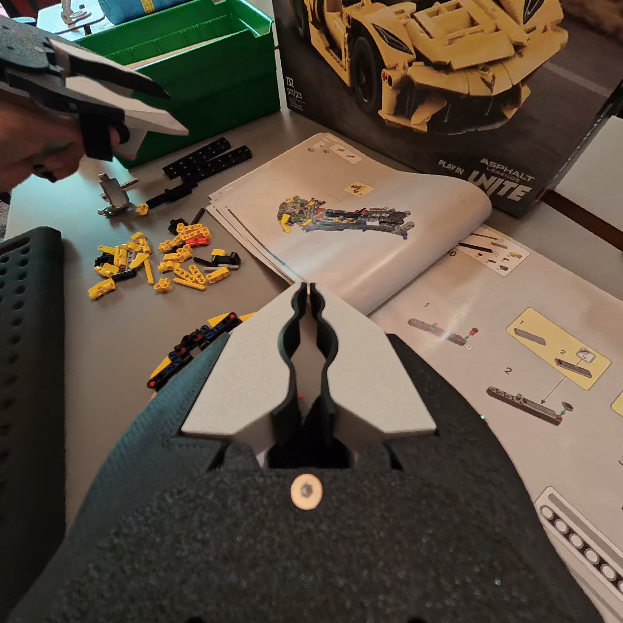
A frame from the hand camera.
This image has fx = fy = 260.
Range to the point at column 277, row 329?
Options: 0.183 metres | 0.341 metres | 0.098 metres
0.098 metres
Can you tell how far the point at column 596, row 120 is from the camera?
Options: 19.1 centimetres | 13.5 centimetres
19.1 centimetres
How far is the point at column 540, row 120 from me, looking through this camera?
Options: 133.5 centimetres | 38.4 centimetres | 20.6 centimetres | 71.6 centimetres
20.6 centimetres
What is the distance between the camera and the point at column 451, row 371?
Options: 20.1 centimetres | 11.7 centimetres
20.1 centimetres
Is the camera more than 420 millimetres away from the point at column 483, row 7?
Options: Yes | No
No
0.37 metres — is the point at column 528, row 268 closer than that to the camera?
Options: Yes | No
Yes
